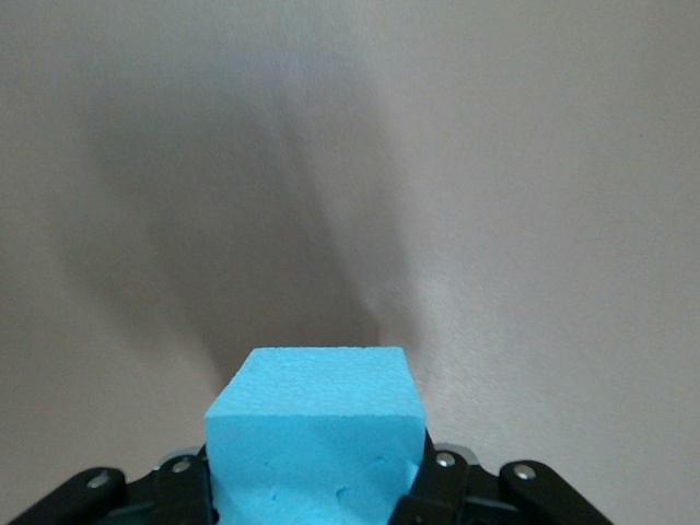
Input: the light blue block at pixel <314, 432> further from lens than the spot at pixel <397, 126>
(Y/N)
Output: N
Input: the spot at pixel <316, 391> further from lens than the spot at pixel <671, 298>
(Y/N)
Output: N
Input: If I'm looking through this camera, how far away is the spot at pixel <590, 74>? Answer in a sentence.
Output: The z-distance from the camera to the spot at pixel <590, 74> is 17.9 cm.
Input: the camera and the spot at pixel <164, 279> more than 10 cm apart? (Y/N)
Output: Y
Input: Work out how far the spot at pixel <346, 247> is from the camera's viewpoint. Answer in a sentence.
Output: Along the camera's viewing axis, the spot at pixel <346, 247> is 18.4 cm out.
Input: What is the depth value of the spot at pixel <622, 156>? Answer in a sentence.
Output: The spot at pixel <622, 156> lies at roughly 18.2 cm from the camera.
